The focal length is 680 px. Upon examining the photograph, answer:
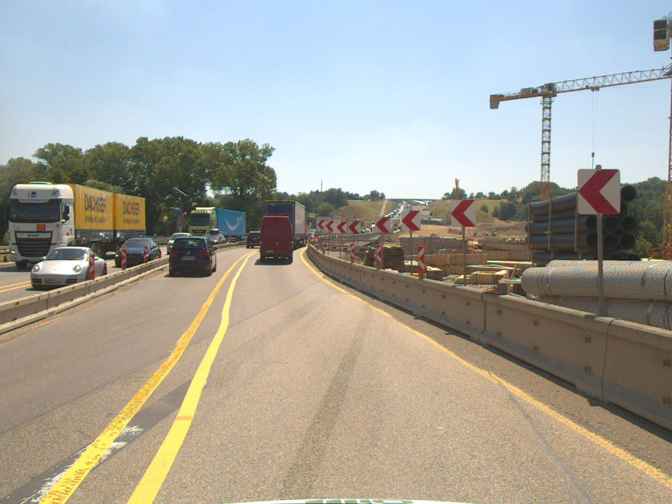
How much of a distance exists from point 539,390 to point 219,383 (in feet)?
11.4

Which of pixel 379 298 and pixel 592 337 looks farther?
pixel 379 298

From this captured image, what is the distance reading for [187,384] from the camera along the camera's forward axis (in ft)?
24.8

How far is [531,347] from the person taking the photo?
29.8 ft

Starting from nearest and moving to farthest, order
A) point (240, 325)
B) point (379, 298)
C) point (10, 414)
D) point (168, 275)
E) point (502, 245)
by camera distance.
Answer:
point (10, 414) → point (240, 325) → point (379, 298) → point (168, 275) → point (502, 245)

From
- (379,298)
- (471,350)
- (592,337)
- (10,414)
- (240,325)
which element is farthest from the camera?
(379,298)

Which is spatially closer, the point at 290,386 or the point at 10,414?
the point at 10,414

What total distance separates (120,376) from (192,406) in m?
1.91

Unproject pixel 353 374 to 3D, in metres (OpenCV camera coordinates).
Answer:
(0.21, 1.40, 8.20)

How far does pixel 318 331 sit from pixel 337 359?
10.2 ft

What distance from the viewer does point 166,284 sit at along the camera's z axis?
23.7 meters

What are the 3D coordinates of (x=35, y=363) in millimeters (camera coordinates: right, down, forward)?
(-3956, 1405, 8855)

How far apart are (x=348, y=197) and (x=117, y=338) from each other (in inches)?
872

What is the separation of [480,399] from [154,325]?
7797 millimetres

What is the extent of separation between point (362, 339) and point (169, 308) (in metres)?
6.75

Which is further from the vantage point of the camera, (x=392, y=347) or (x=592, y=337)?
(x=392, y=347)

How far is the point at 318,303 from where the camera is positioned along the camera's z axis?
1756 cm

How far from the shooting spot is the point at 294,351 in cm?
982

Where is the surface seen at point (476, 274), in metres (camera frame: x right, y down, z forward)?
(6.78, 1.04, 32.84)

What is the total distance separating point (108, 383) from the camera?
301 inches

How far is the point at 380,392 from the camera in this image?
7.21 meters

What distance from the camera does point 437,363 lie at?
8.95m

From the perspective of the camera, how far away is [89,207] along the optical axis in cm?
3642
